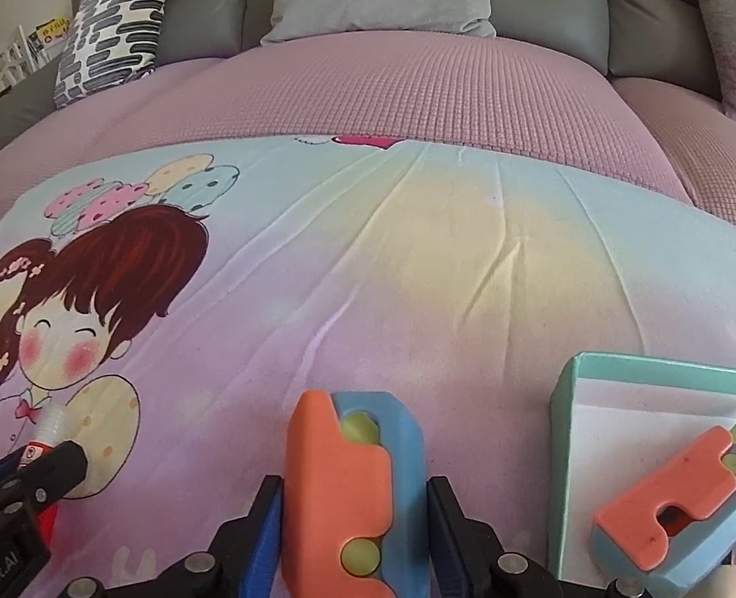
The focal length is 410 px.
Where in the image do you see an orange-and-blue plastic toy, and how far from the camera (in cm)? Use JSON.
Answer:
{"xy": [354, 515], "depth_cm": 9.1}

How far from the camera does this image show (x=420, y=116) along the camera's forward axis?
1.087 ft

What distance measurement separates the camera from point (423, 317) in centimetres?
16.7

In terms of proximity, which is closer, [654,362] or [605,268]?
[654,362]

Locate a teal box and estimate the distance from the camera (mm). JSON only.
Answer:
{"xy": [565, 443], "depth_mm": 102}

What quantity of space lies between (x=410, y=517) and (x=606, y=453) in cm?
7.8

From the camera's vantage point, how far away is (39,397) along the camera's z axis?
16.2 centimetres

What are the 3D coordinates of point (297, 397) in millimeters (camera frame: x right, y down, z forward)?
(-27, 37, 148)

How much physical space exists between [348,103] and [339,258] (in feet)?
0.789

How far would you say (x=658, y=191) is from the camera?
27.9 centimetres

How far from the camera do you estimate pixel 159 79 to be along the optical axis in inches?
27.32

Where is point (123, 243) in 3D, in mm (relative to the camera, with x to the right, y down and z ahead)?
(-154, -42, 226)

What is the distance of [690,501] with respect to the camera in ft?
0.266

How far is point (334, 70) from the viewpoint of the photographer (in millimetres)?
437

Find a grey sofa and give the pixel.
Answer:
(548,4)

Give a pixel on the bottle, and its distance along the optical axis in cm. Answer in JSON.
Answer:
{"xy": [43, 439], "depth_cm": 12.8}

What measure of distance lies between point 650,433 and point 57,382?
0.907 ft

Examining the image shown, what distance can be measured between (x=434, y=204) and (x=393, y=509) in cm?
16.6

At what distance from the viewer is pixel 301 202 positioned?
0.752ft

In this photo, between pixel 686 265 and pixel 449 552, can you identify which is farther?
pixel 686 265

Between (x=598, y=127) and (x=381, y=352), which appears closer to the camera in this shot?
(x=381, y=352)
